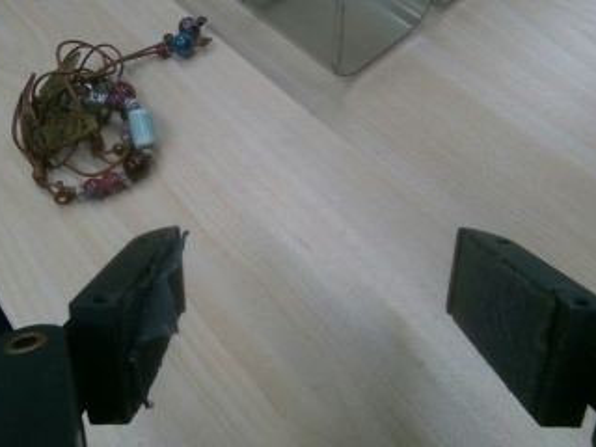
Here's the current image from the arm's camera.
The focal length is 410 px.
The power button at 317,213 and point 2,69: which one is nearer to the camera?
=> not in view
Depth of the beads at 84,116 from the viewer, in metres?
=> 0.162 m
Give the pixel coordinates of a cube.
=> not in the image
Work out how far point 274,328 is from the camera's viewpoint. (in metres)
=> 0.137 m
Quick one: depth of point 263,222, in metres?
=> 0.152 m
